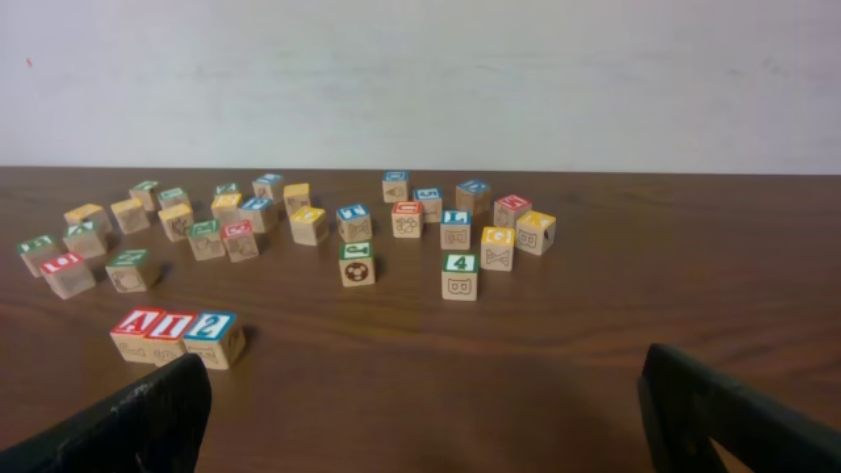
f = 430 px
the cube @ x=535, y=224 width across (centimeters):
3.6
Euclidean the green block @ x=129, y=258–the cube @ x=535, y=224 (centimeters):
39.1
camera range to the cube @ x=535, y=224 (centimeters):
41.9
